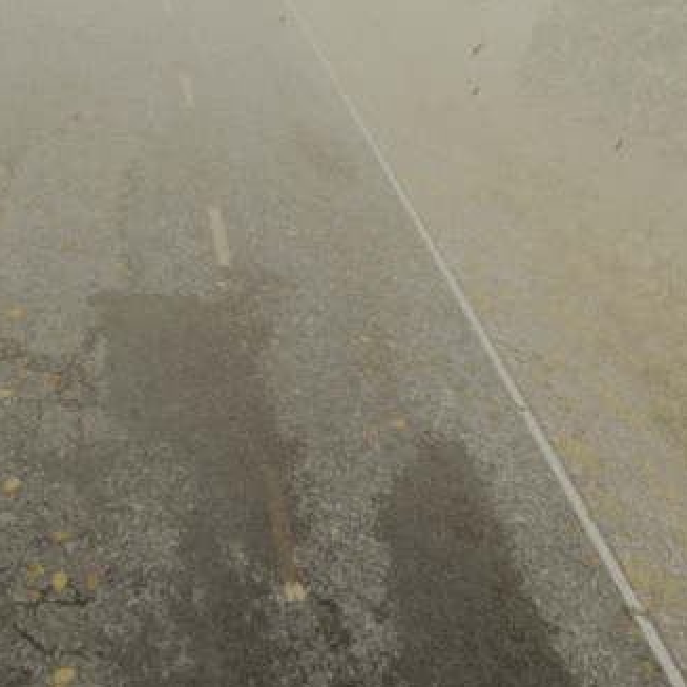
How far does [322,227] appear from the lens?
10789 mm

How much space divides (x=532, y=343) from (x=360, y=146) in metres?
5.71

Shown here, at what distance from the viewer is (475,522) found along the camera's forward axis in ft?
22.9

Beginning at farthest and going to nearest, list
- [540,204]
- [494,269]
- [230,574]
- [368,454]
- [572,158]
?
[572,158] > [540,204] > [494,269] > [368,454] > [230,574]

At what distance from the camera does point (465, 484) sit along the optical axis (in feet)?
24.2

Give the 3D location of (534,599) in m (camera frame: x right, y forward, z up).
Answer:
(1.86, 6.44, -2.52)

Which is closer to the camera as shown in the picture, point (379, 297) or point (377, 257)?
point (379, 297)

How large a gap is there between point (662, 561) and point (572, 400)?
2499 mm

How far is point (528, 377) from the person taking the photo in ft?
31.7

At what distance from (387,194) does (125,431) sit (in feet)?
24.7

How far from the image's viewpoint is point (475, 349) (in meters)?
9.56

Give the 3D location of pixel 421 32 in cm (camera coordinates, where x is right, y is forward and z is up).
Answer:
(220, 2156, 905)

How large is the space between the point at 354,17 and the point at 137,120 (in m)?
11.7

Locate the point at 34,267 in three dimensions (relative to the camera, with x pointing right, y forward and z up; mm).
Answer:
(-3795, 8156, 899)

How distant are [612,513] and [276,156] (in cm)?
806

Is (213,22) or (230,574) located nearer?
(230,574)

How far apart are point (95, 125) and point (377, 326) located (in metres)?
5.97

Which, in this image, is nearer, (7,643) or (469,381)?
(7,643)

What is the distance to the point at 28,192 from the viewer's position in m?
9.37

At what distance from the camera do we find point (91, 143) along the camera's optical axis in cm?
1081

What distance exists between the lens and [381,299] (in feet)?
32.0

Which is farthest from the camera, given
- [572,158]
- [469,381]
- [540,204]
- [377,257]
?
[572,158]

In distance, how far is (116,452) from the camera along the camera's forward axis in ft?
20.7
